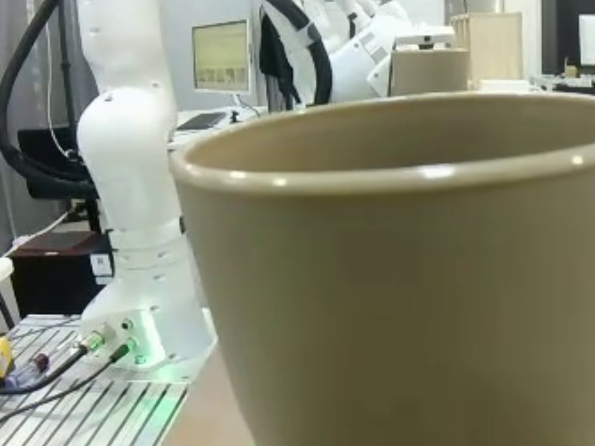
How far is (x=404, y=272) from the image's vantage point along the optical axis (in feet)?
0.206

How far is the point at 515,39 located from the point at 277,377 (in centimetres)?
240.4

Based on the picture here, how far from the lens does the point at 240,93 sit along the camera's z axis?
316.7 cm

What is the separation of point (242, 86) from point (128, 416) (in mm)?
2545

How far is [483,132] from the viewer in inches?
4.60

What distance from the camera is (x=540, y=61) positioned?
18.507 feet

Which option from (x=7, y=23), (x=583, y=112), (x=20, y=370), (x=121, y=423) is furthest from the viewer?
(x=7, y=23)

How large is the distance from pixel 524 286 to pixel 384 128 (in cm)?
6.6

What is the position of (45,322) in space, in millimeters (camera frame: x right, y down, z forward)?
(-470, 176, 1102)

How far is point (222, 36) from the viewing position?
3204 millimetres

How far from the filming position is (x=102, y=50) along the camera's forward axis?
79.5 centimetres

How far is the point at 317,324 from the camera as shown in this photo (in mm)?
69

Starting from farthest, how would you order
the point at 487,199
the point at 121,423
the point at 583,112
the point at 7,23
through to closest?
the point at 7,23, the point at 121,423, the point at 583,112, the point at 487,199

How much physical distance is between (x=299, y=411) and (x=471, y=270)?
0.096 ft

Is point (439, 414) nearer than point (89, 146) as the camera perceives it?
Yes

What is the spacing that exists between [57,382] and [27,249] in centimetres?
170.8

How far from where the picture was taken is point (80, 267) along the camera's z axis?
2267mm

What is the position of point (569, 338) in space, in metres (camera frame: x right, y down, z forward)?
(0.031, 0.013, 0.067)

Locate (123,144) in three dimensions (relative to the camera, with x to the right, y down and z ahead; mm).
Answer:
(-223, -100, 787)

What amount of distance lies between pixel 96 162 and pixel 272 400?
2.522 ft

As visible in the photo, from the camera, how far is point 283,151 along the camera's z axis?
0.118m

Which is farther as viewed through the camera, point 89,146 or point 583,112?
point 89,146
